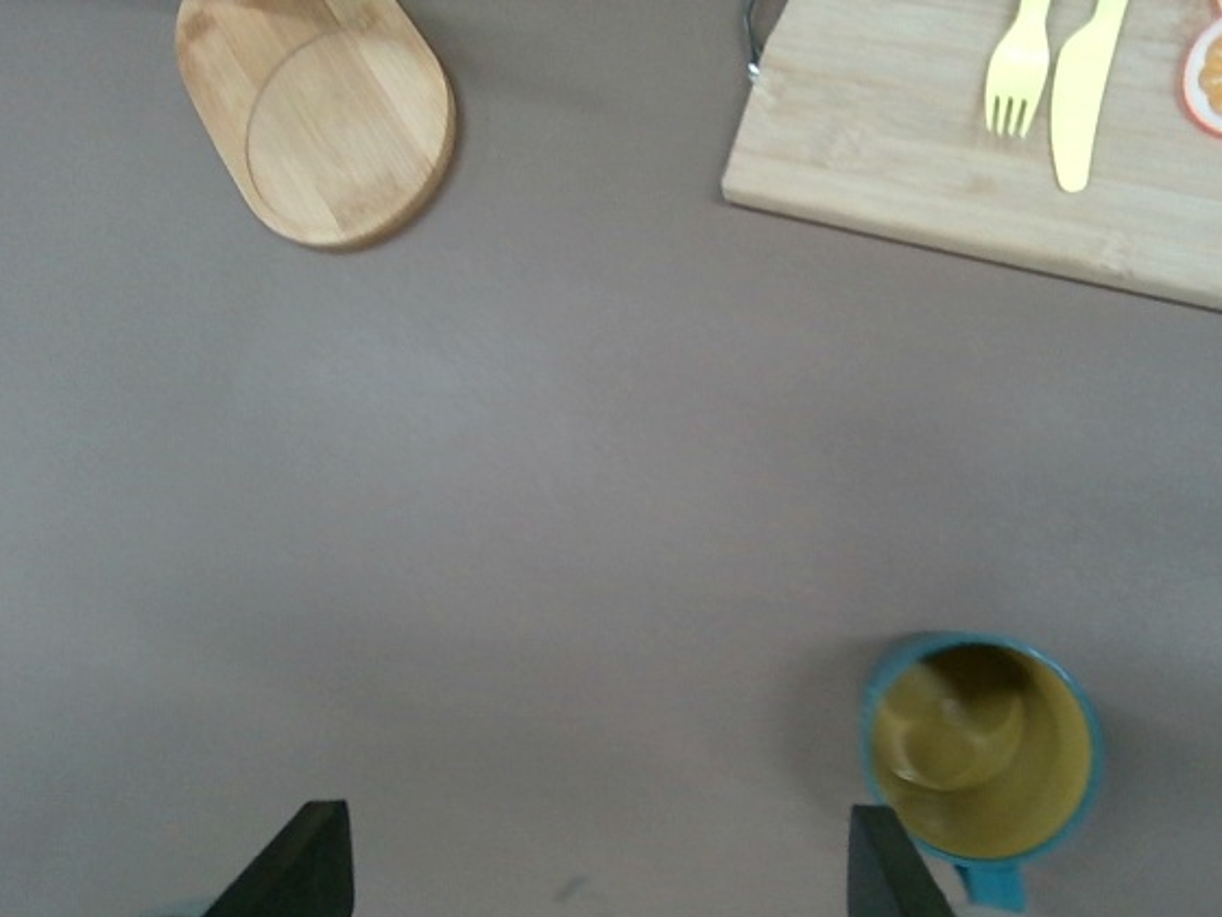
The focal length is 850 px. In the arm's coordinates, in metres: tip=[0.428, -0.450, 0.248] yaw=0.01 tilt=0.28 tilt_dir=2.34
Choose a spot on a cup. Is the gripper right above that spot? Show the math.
Cup: at (978, 730)
Where the gripper would land: (737, 716)
Gap right in the picture ≈ 0.110 m
Gap up in the picture ≈ -0.005 m
Picture right, in the arm's axes = (cos(yaw), sin(yaw)) = (cos(0.01), sin(0.01)) = (1.000, 0.010)
Picture up, in the arm's axes = (-sin(yaw), cos(yaw)) = (-0.010, 1.000)
Move = gap right × picture right + gap up × picture up = 0.110 × (1.000, 0.010) + (-0.005) × (-0.010, 1.000) = (0.110, -0.004) m
New position = tip + move = (0.428, -0.450) + (0.110, -0.004) = (0.538, -0.454) m
Distance to move = √(0.110² + (-0.004)²) = 0.110 m
Lined up (within 0.02 m)? 0.110 ≥ 0.02, so no
